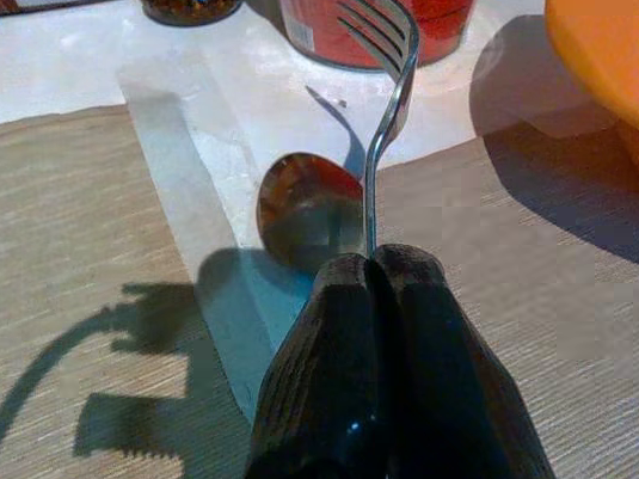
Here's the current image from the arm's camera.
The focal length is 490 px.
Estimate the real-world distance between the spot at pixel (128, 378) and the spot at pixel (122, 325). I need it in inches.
~0.7in.
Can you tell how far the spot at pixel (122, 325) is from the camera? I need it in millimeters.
~154mm.
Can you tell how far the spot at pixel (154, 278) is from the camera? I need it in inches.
~6.5in.
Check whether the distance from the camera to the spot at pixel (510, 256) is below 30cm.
Yep.
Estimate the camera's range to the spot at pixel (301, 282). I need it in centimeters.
~16.5cm.
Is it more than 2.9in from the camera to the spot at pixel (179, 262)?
Yep.
